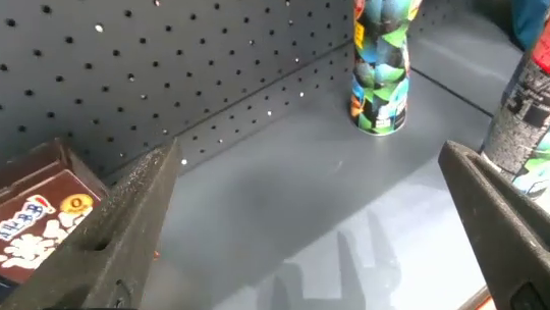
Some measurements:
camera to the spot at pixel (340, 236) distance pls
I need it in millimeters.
approximately 323 mm
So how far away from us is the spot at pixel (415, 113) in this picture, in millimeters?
approximately 414 mm
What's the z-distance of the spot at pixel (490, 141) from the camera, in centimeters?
approximately 29.8 cm
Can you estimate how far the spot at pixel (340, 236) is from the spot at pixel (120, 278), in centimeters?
approximately 27.2 cm
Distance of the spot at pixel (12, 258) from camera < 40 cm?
yep
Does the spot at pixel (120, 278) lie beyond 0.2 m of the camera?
nope
